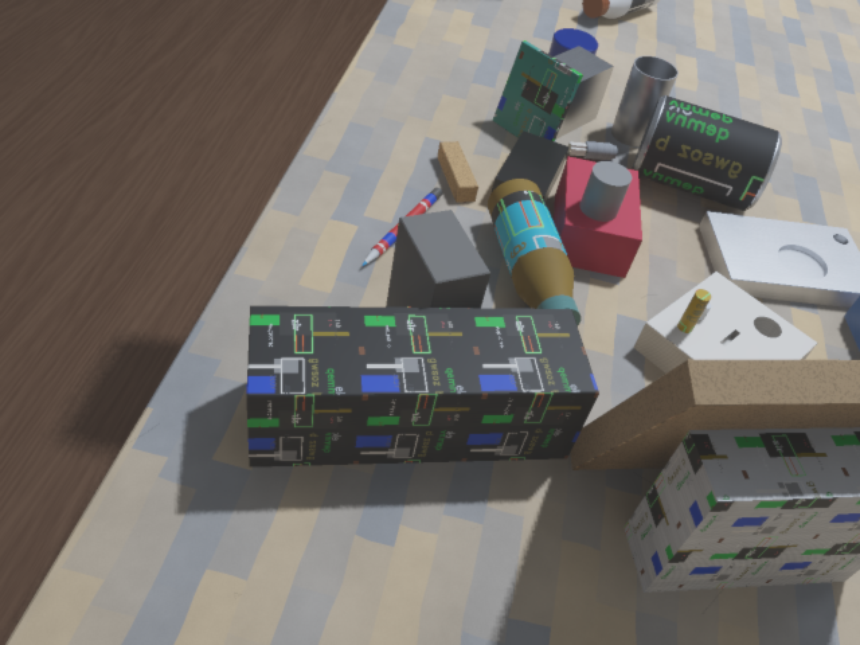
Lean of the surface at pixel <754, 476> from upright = 90 deg
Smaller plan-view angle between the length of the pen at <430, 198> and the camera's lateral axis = 60 deg
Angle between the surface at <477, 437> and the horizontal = 90 deg
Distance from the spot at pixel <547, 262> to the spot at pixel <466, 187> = 12.7 cm
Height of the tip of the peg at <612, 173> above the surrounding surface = 3.5 cm
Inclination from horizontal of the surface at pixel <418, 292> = 90 deg
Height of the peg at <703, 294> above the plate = 3.4 cm
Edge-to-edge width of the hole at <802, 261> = 4.2 cm
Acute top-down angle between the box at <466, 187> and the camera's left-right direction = 76 deg
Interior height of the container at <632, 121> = 7.2 cm
